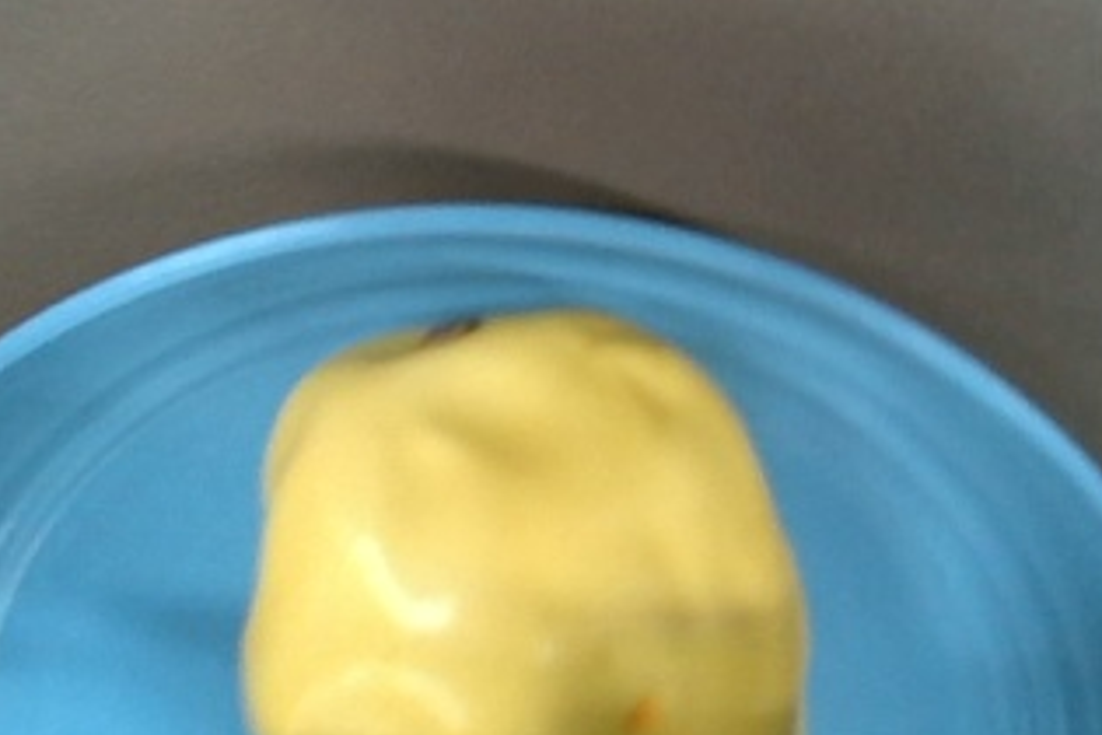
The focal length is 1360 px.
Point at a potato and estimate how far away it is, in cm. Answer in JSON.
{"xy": [530, 656], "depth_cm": 13.1}
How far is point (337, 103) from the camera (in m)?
0.172
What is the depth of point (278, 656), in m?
0.136
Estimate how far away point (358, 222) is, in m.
0.148
